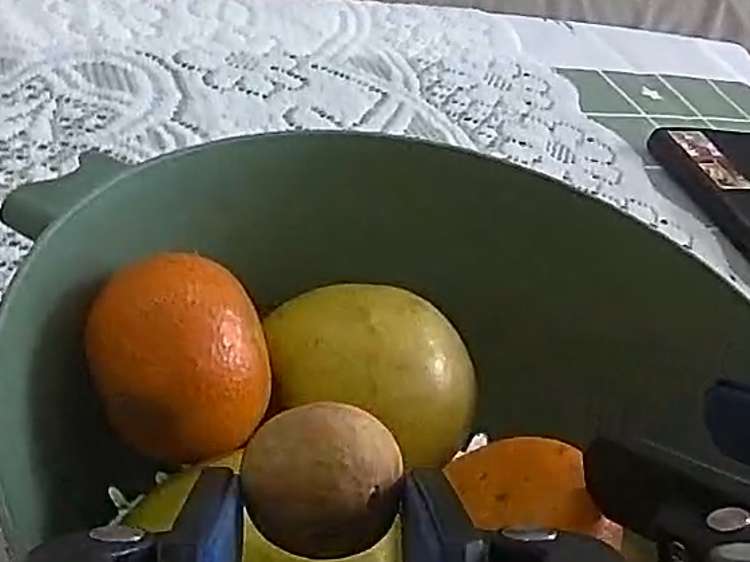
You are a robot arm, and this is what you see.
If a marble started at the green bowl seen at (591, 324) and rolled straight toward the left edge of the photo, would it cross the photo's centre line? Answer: Yes.
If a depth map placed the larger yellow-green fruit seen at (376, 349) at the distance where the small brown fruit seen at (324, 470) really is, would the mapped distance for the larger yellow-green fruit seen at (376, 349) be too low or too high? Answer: Too low.
